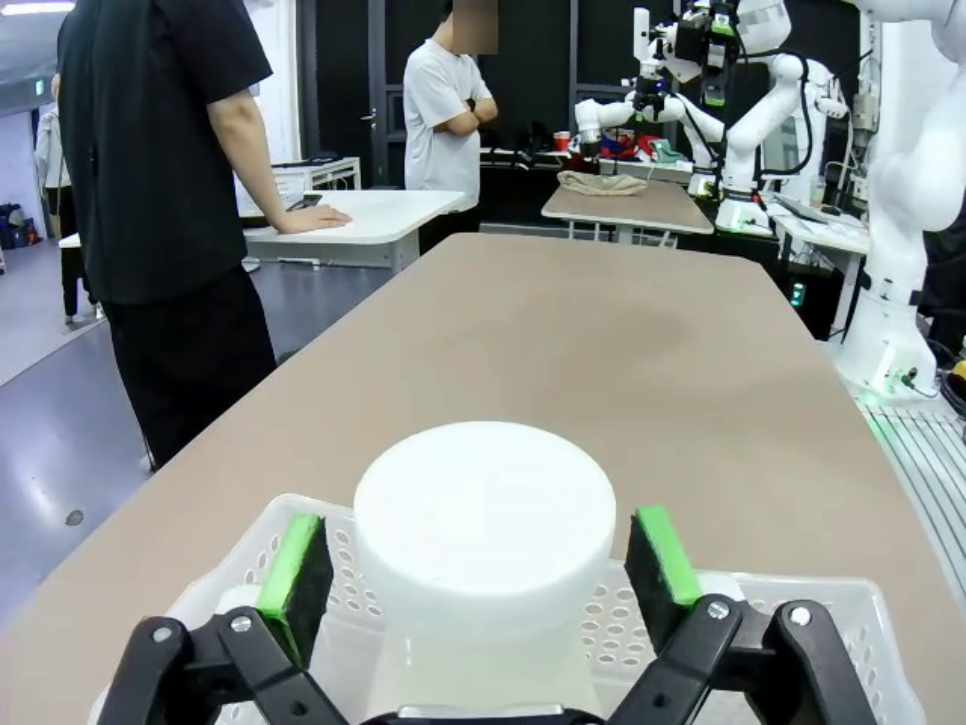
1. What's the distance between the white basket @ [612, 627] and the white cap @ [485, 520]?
154 mm
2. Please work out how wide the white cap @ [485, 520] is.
52 mm
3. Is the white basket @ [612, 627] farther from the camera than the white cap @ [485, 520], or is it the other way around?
the white basket
